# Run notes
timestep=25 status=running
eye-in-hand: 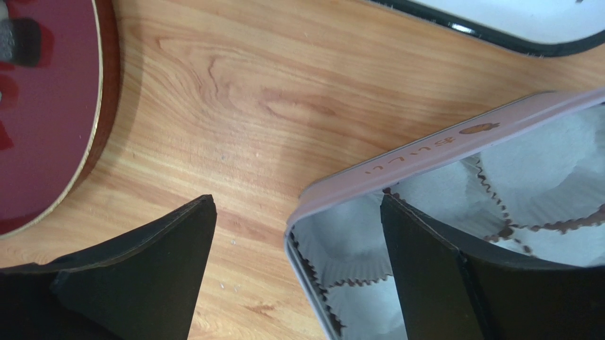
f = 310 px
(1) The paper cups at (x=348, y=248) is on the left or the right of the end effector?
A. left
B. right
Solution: B.
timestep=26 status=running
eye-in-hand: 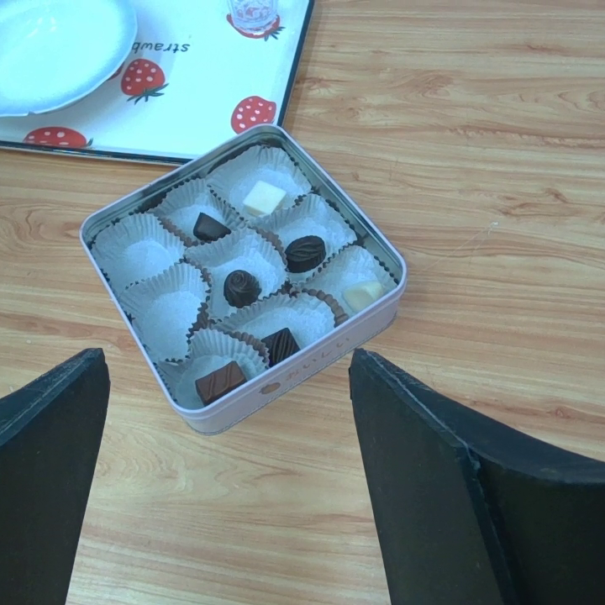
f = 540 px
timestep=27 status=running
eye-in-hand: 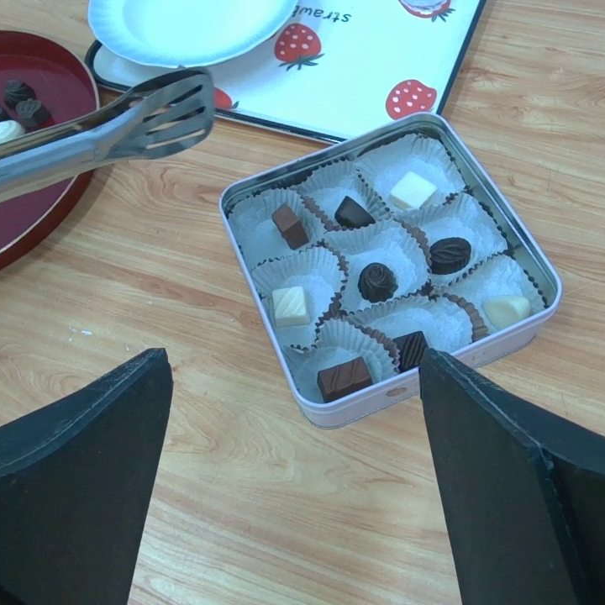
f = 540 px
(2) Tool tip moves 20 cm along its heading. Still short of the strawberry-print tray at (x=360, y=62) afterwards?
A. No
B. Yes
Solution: B.
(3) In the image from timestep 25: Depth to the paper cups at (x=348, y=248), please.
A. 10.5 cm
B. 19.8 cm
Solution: B.
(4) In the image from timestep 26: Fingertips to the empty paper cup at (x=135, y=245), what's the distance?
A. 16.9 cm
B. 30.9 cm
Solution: B.
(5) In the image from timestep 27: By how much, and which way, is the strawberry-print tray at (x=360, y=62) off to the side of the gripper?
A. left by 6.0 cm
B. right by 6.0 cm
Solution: B.
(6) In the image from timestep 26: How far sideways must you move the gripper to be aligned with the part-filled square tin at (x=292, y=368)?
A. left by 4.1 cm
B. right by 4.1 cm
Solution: B.
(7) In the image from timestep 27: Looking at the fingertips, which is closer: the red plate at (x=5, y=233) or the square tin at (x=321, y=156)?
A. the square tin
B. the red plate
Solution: A.
